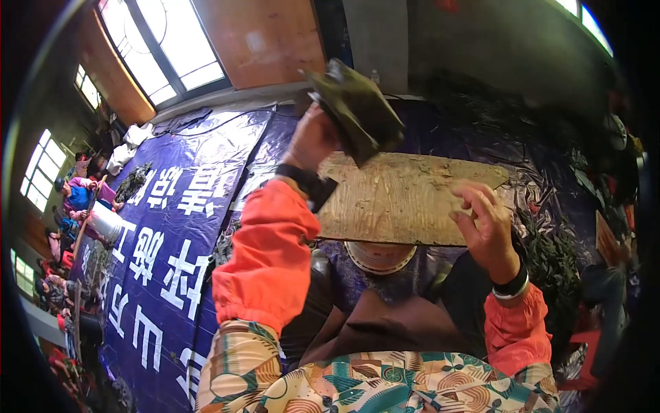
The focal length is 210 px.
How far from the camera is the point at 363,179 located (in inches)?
23.94

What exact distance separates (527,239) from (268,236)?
120.3 centimetres

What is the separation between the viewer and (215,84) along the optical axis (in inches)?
69.79

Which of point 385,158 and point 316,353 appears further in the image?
point 385,158

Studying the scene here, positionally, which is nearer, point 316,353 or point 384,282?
point 316,353

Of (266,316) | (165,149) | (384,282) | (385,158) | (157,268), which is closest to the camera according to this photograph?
(266,316)

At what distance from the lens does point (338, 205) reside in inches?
22.64

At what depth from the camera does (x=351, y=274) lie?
849 millimetres

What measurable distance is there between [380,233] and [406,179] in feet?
0.616

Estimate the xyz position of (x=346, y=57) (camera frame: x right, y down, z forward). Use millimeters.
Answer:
(115, -1144, 1331)

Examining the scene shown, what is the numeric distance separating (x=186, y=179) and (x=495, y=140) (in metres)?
2.319

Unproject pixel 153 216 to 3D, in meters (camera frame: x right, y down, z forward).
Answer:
(-1.441, 0.079, 1.265)

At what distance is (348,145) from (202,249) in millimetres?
1105

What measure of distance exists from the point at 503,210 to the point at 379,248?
42.5 cm

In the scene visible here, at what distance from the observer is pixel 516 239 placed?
239 millimetres

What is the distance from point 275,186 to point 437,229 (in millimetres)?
417

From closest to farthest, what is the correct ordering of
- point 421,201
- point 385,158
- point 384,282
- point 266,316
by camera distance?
point 266,316 → point 421,201 → point 385,158 → point 384,282

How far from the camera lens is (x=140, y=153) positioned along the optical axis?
188.6 cm

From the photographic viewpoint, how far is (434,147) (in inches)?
43.83

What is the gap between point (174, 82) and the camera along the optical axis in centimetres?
174.2

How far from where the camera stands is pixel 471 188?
23.2cm

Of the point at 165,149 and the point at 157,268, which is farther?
the point at 165,149

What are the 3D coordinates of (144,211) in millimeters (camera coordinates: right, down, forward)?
(-1649, 43, 1320)
